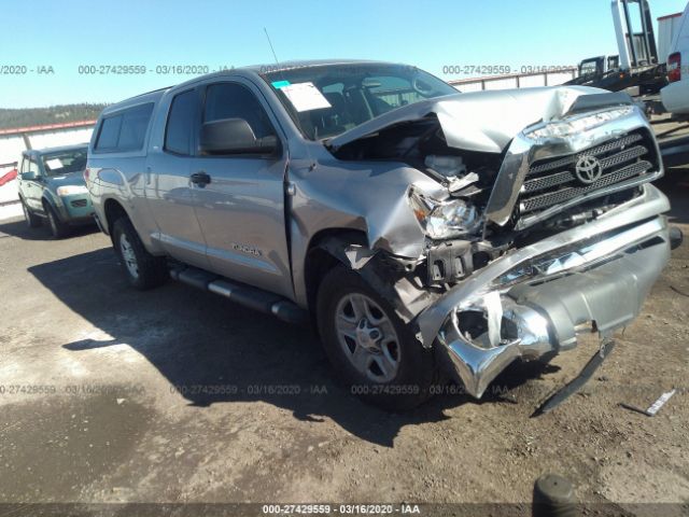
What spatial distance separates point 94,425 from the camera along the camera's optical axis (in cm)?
348

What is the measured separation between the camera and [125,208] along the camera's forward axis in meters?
5.66

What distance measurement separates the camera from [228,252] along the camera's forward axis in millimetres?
4078

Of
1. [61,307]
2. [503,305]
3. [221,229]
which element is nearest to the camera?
[503,305]

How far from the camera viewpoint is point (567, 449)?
2.59 metres

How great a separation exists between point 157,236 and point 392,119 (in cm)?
327

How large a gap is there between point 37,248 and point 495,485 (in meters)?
10.1

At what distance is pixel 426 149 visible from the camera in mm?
2832

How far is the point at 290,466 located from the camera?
109 inches

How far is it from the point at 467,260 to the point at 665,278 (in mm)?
2636

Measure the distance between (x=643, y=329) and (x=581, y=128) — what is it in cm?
160

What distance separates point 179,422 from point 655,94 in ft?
40.0

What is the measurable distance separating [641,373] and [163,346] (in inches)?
141

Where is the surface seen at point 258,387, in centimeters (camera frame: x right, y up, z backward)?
(-58, -88, -365)

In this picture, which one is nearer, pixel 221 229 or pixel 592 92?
pixel 592 92

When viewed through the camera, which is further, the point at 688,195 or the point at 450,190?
the point at 688,195

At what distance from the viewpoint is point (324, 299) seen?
3.19 metres

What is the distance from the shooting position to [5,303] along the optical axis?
662 cm

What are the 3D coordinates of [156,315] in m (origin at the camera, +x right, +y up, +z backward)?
(-1.88, -0.57, -5.36)

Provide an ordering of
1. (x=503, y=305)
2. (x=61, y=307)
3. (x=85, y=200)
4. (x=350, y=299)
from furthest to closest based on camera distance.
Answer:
(x=85, y=200) > (x=61, y=307) > (x=350, y=299) > (x=503, y=305)

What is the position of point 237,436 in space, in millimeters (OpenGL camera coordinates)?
(-624, -1037, -3119)

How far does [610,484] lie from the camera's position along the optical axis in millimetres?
2346

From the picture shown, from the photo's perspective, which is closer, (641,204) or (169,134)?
(641,204)
